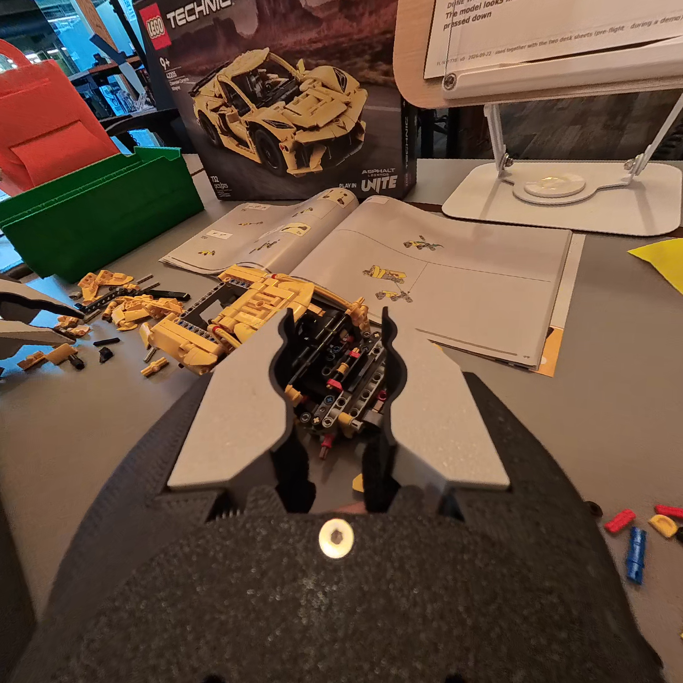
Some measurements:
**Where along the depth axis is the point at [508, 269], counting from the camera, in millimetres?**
280mm

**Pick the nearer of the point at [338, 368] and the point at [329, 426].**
the point at [329, 426]

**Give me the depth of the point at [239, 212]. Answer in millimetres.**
514mm

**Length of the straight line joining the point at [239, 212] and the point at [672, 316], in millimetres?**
566mm

